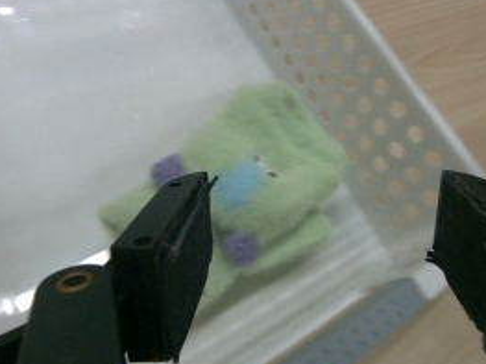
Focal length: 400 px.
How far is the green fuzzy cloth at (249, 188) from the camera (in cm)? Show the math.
Actual span ≈ 7.5 cm
Endpoints: (212, 118), (288, 262)
Span in pixels = sqrt((288 - 212)^2 + (262 - 118)^2) = 163 px
Depth = focal length * actual span / span in pixels = 400 * 7.5 / 163 = 18.4 cm
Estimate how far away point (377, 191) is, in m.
0.23
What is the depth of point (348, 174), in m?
0.24
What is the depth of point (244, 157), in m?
0.18
